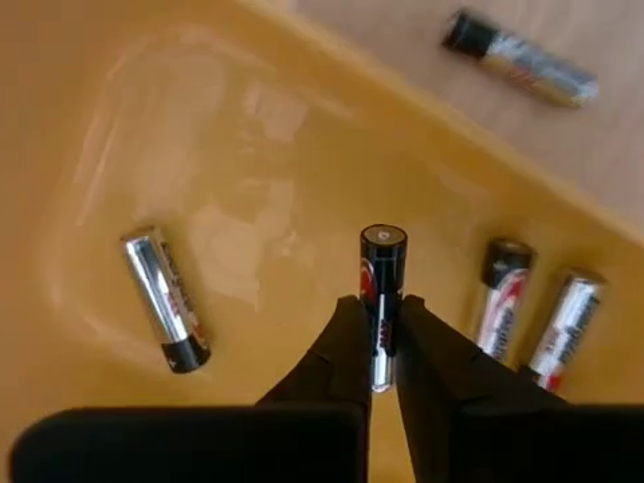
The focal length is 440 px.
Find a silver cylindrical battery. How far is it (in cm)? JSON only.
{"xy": [577, 303], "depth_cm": 14.0}
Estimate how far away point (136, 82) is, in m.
0.13
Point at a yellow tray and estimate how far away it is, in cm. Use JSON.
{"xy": [118, 114], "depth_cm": 13.0}
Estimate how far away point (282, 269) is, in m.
0.15
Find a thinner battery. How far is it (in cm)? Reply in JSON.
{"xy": [509, 55], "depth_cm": 11.9}
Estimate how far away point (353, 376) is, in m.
0.07
